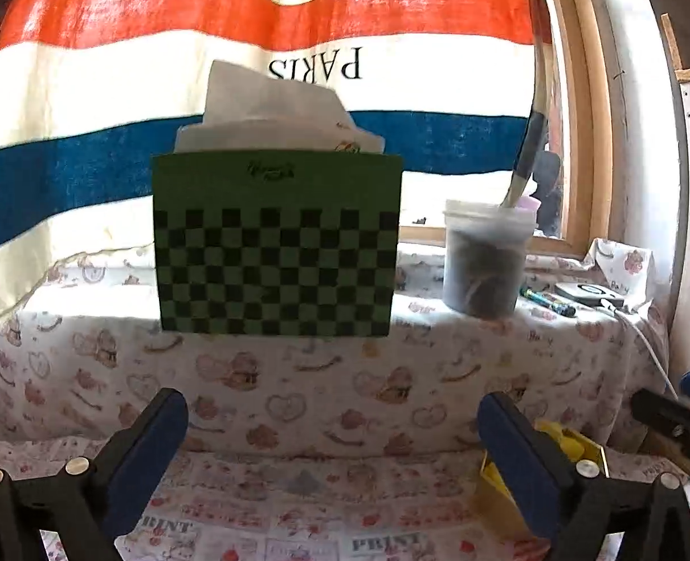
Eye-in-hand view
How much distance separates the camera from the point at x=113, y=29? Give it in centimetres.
18.7 cm
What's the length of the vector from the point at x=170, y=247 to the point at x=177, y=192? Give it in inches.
1.5 in
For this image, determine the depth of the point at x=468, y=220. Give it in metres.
0.293 m
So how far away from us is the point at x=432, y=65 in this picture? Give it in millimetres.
269 mm
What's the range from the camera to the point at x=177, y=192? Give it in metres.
0.213 m
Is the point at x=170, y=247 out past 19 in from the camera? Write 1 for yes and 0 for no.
0
